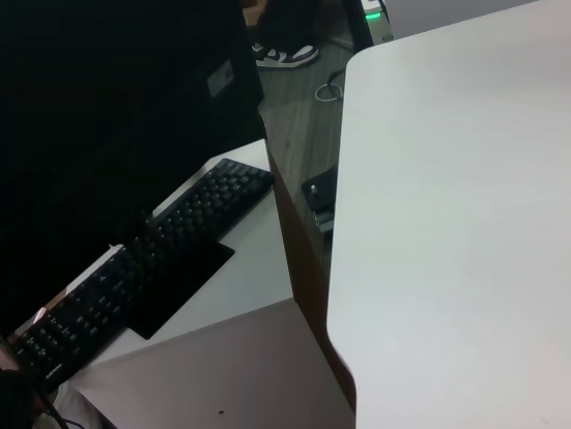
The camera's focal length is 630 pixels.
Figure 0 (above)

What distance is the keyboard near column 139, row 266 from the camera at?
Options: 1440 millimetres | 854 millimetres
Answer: 854 millimetres
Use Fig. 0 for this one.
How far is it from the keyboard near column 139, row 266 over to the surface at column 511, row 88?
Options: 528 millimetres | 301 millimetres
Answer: 528 millimetres
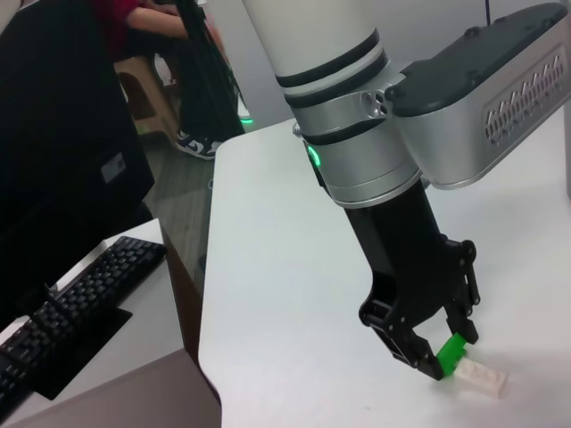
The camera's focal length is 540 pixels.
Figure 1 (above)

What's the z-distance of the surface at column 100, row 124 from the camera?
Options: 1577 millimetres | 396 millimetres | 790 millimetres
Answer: 790 millimetres
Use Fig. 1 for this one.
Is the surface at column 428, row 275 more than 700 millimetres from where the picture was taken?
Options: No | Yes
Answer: No
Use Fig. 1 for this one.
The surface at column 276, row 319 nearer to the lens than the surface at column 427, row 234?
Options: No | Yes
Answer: No
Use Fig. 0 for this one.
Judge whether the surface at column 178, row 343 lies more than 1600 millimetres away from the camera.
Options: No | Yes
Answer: No
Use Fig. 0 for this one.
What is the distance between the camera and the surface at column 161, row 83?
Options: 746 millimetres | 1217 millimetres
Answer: 746 millimetres
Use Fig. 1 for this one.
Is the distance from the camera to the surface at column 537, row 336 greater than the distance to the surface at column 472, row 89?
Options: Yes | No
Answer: Yes
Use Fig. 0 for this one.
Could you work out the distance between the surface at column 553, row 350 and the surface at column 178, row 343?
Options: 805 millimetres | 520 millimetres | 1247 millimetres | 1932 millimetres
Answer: 520 millimetres
